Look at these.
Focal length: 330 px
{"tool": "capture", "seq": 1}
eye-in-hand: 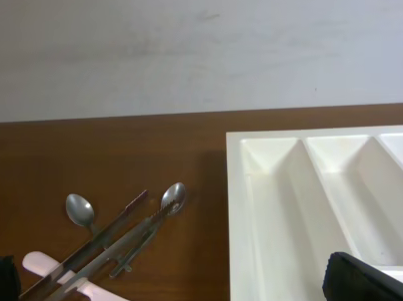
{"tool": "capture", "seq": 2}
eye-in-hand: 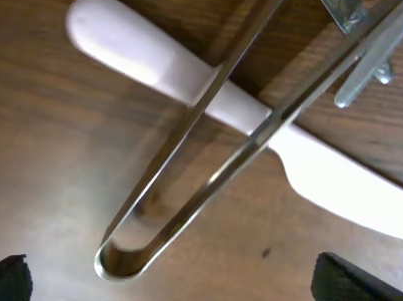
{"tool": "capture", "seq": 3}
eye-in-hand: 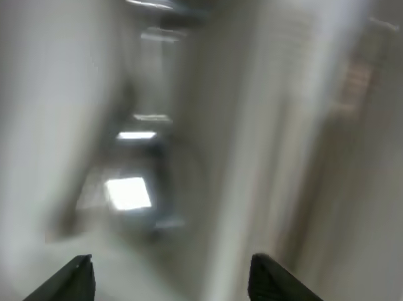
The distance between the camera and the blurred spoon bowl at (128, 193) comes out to 179 mm.
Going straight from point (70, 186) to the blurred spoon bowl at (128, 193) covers 32 mm.
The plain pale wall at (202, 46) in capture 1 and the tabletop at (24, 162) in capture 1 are 356 mm apart.
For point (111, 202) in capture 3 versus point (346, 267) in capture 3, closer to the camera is point (111, 202) in capture 3.
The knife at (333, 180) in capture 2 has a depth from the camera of 133 mm.
